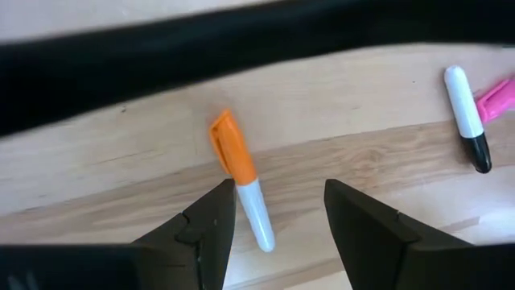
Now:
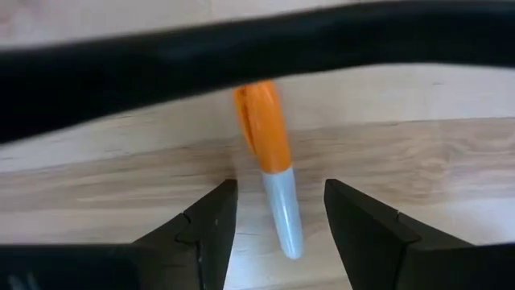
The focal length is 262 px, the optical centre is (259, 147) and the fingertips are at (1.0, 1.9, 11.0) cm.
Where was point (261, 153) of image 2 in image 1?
[233, 170]
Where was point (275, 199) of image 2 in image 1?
[248, 205]
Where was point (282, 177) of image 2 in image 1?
[250, 187]
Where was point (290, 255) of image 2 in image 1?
[264, 249]
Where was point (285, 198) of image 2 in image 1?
[255, 204]
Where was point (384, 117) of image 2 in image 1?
[320, 135]
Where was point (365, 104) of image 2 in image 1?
[304, 127]
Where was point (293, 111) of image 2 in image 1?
[252, 138]
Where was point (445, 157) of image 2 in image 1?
[372, 159]
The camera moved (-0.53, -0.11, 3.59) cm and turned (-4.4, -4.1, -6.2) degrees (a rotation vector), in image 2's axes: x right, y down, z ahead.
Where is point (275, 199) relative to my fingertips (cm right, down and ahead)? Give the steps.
Match in image 1: (248, 205)
Lens distortion: small
Corrected for the turn = (248, 205) rotated by (4.4, 4.1, 6.2) degrees = (262, 184)
Parallax in y = 184 − 199 = -15 px
Pixels from centre = 184 − 147 = 37 px
Depth = (focal length × move down − pixels from centre × move ahead) ÷ parallax = (262 × (-0.11) − 37 × 3.59) ÷ (-15) = (-28.82 − 132.83) ÷ (-15) = -161.65 ÷ (-15) = 10.8 cm
Right of the camera = (x − centre x) × depth ÷ focal length = (275 − 259) × 10.8 ÷ 262 = 0.7 cm
Down from the camera = (y − centre y) × depth ÷ focal length = (199 − 147) × 10.8 ÷ 262 = 2.1 cm
Offset = (right, down, depth) − fingertips = (0.7, 2.1, 10.8) − (1.0, 1.9, 11.0) = (-0.3, 0.2, -0.2) cm
Would closing now pinch that exact spot? yes
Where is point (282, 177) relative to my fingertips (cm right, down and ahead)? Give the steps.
Match in image 1: (250, 187)
Lens distortion: small
Corrected for the turn = (250, 187) rotated by (4.4, 4.1, 6.2) degrees = (266, 166)
Parallax in x = 266 − 282 = -16 px
Pixels from centre = 266 − 259 = 7 px
Depth = (focal length × move right − pixels from centre × move ahead) ÷ parallax = (262 × (-0.53) − 7 × 3.59) ÷ (-16) = (-138.86 − 25.13) ÷ (-16) = -163.99 ÷ (-16) = 10.2 cm
Right of the camera = (x − centre x) × depth ÷ focal length = (282 − 259) × 10.2 ÷ 262 = 0.9 cm
Down from the camera = (y − centre y) × depth ÷ focal length = (177 − 147) × 10.2 ÷ 262 = 1.2 cm
Offset = (right, down, depth) − fingertips = (0.9, 1.2, 10.2) − (1.0, 1.9, 11.0) = (-0.1, -0.7, -0.8) cm
Would closing now pinch that exact spot? yes
